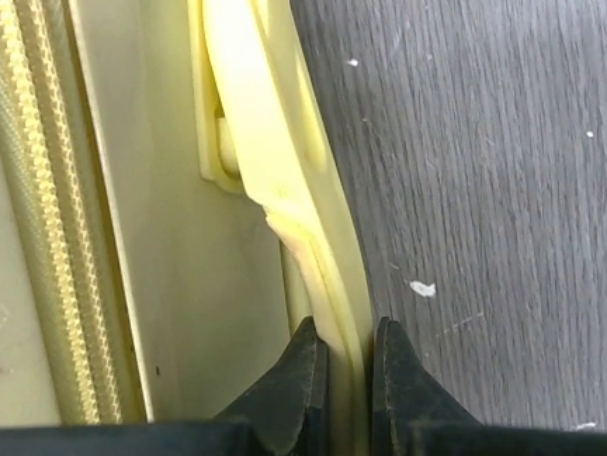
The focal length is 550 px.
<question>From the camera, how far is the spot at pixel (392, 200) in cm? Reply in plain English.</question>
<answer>Looks like 18.8 cm.</answer>
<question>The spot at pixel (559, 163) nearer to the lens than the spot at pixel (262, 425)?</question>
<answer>No</answer>
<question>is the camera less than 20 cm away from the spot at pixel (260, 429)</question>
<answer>Yes</answer>
